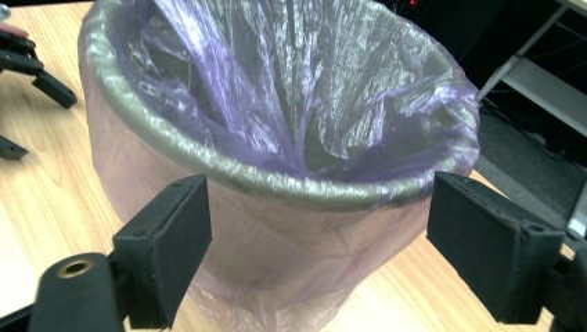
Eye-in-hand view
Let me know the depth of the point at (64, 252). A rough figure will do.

26 centimetres.

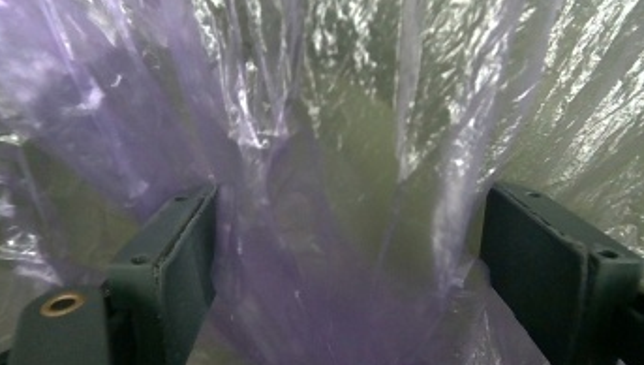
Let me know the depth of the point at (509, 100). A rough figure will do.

11 centimetres.

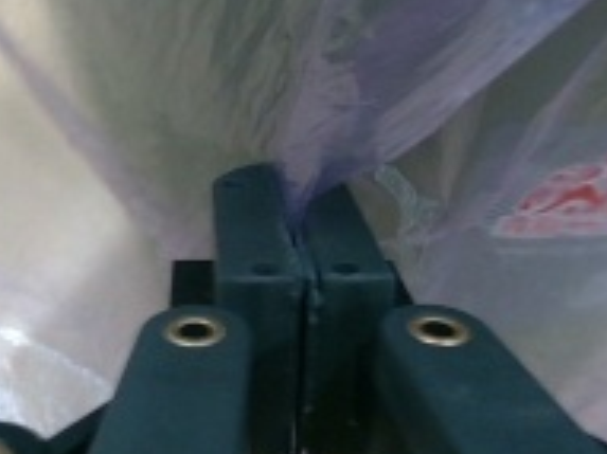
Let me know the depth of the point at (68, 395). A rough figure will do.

18 centimetres.

